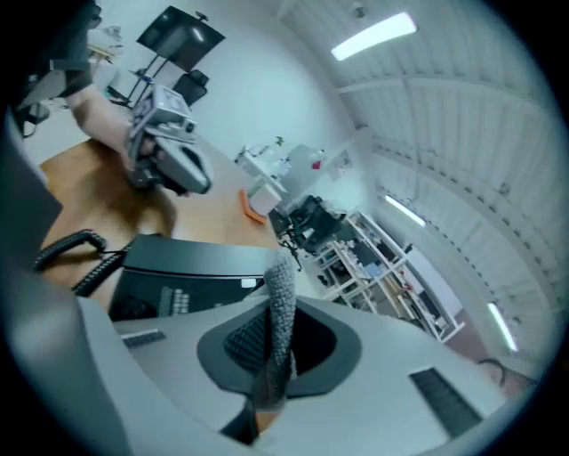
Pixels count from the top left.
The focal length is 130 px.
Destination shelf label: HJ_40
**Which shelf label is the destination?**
The destination shelf label is HJ_40.

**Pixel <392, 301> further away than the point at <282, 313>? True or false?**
True

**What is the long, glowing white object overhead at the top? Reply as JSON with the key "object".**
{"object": "ceiling light"}

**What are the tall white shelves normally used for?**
They are normally used for storing and organising items.

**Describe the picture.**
A tilted fisheye view shows a room with a wooden table, a person's arm with a handheld device, cluttered shelves and bright ceiling lights.

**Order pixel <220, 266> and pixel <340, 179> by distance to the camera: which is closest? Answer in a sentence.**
Of pixel <220, 266> and pixel <340, 179>, the camera is closer to pixel <220, 266>.

